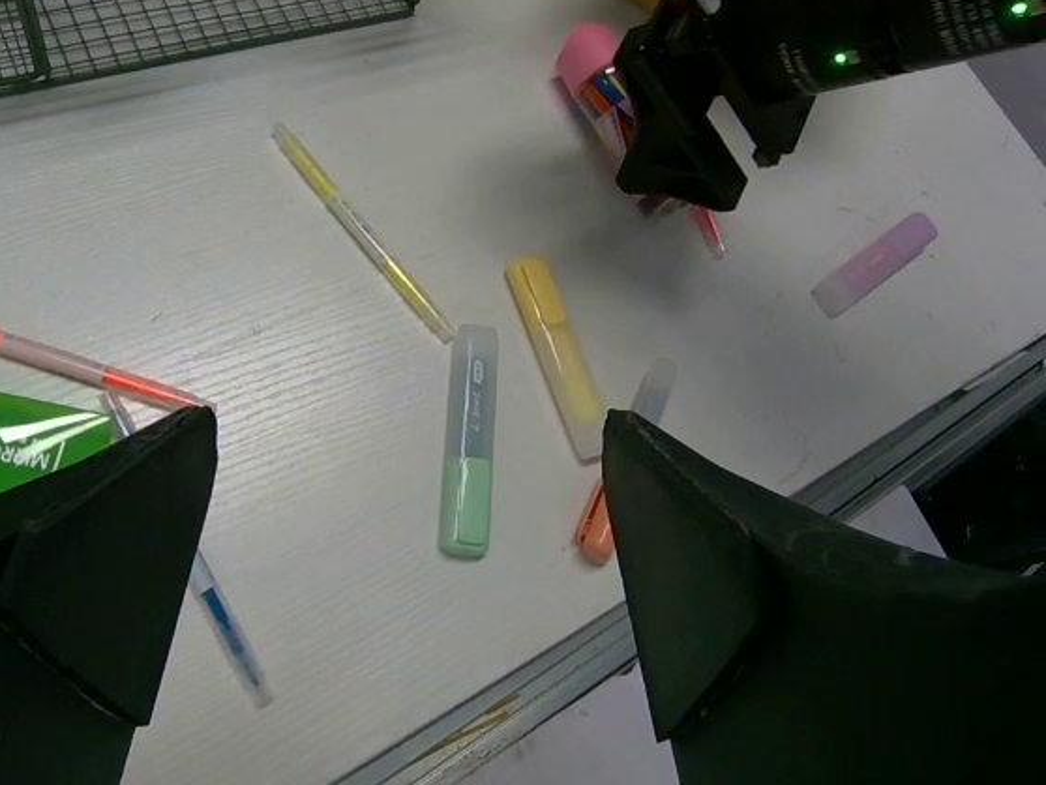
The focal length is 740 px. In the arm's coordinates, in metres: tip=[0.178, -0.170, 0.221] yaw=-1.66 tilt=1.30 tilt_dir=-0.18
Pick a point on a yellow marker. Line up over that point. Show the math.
Yellow marker: at (285, 139)
Spot straight below the gripper: (284, 552)
Gap right in the picture ≈ -0.018 m
Gap up in the picture ≈ 0.220 m
Picture right, in the arm's axes = (cos(yaw), sin(yaw)) = (cos(-1.66), sin(-1.66)) = (-0.089, -0.996)
Picture up, in the arm's axes = (-sin(yaw), cos(yaw)) = (0.996, -0.089)
Move = gap right × picture right + gap up × picture up = -0.018 × (-0.089, -0.996) + 0.220 × (0.996, -0.089) = (0.221, -0.002) m
Goal = tip + move = (0.178, -0.170) + (0.221, -0.002) = (0.399, -0.172) m
Length of the move = √(0.221² + (-0.002)²) = 0.221 m
Lined up to begin with (within 0.02 m)? 0.221 ≥ 0.02, so no
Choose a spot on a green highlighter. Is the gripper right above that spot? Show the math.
Green highlighter: at (465, 521)
Spot straight below the gripper: (284, 552)
Gap right in the picture ≈ 0.084 m
Gap up in the picture ≈ 0.016 m
Picture right, in the arm's axes = (cos(yaw), sin(yaw)) = (cos(-1.66), sin(-1.66)) = (-0.089, -0.996)
Picture up, in the arm's axes = (-sin(yaw), cos(yaw)) = (0.996, -0.089)
Move = gap right × picture right + gap up × picture up = 0.084 × (-0.089, -0.996) + 0.016 × (0.996, -0.089) = (0.008, -0.085) m
Goal = tip + move = (0.178, -0.170) + (0.008, -0.085) = (0.186, -0.255) m
Length of the move = √(0.008² + (-0.085)²) = 0.085 m
Lined up (within 0.02 m)? 0.085 ≥ 0.02, so no
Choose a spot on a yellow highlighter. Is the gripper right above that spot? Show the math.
Yellow highlighter: at (535, 293)
Spot straight below the gripper: (284, 552)
Gap right in the picture ≈ 0.124 m
Gap up in the picture ≈ 0.141 m
Picture right, in the arm's axes = (cos(yaw), sin(yaw)) = (cos(-1.66), sin(-1.66)) = (-0.089, -0.996)
Picture up, in the arm's axes = (-sin(yaw), cos(yaw)) = (0.996, -0.089)
Move = gap right × picture right + gap up × picture up = 0.124 × (-0.089, -0.996) + 0.141 × (0.996, -0.089) = (0.129, -0.136) m
Goal = tip + move = (0.178, -0.170) + (0.129, -0.136) = (0.307, -0.306) m
Length of the move = √(0.129² + (-0.136)²) = 0.187 m
Lined up (within 0.02 m)? 0.187 ≥ 0.02, so no
